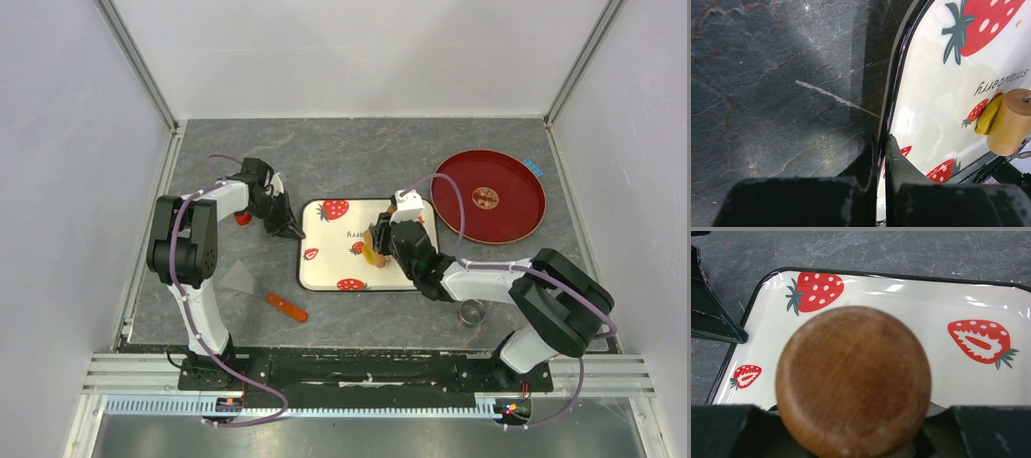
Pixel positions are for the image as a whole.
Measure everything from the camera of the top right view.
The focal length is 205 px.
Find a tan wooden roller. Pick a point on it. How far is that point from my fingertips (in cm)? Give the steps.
Where the fingertips would meet: at (882, 139), depth ≈ 14.9 cm
Tan wooden roller: at (1012, 123), depth ≈ 23.0 cm
Ahead = object depth - fingertip depth = 23.0 - 14.9 = 8.1 cm
Right of the fingertips ≈ 14.6 cm
Down from the fingertips ≈ -0.9 cm
Straight-line distance = sqrt(ahead^2 + right^2 + down^2) = sqrt(8.1^2 + 14.6^2 + (-0.9)^2) = 16.7 cm
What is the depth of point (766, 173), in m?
0.11
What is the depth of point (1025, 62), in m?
0.24
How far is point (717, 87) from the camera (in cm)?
7.5
